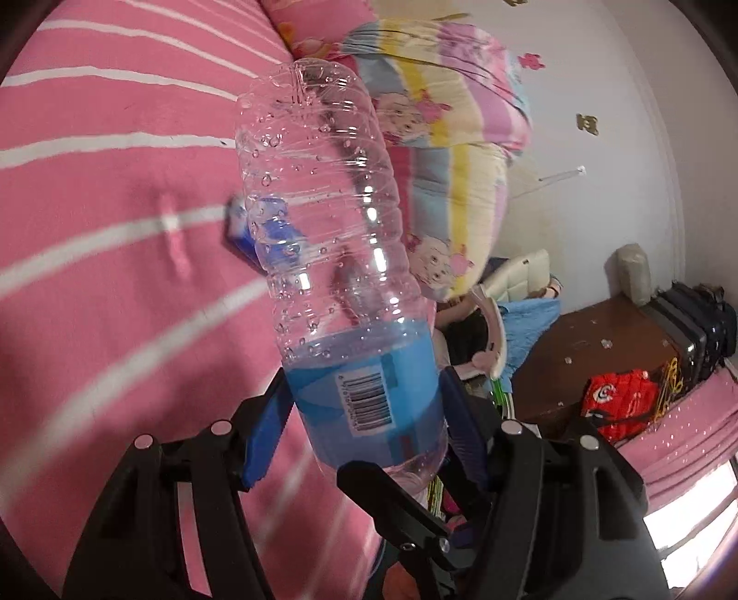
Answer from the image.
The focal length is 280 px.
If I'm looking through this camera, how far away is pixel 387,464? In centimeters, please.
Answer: Depth: 9.3 centimeters.
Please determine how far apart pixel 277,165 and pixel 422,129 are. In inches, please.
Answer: My estimate is 16.5 inches.
